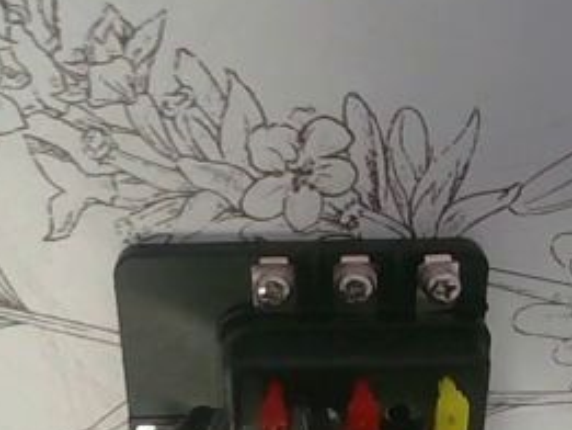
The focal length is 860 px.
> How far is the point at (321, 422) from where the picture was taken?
Roughly 13.0 centimeters.
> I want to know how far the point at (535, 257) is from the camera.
Roughly 16.7 centimeters.
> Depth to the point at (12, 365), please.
Roughly 17.2 centimeters.
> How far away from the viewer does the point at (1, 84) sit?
Roughly 15.5 centimeters.
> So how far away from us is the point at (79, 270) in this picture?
Roughly 16.6 centimeters.
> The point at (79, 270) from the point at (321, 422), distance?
Roughly 6.1 centimeters.
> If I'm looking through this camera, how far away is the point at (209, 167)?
Roughly 16.0 centimeters.
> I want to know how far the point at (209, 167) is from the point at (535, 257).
Roughly 6.5 centimeters.
